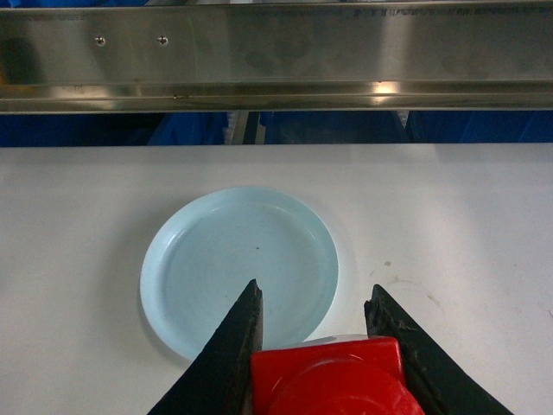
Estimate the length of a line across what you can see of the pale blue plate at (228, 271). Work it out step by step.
Physical size ≈ 18.4 cm
Edge pixels: (140, 284), (337, 255)
Size in the image = √((337 - 140)² + (284 - 255)²) = 199 px
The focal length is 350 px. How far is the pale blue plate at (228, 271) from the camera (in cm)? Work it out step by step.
Distance from the camera = focal length × physical size / size in the image = 350 × 18.4 / 199 = 32.4 cm
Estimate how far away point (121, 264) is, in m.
0.35
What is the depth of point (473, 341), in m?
0.30
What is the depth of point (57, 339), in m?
0.30
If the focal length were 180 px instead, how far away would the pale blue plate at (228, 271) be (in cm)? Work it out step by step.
Distance from the camera = focal length × physical size / size in the image = 180 × 18.4 / 199 = 16.6 cm
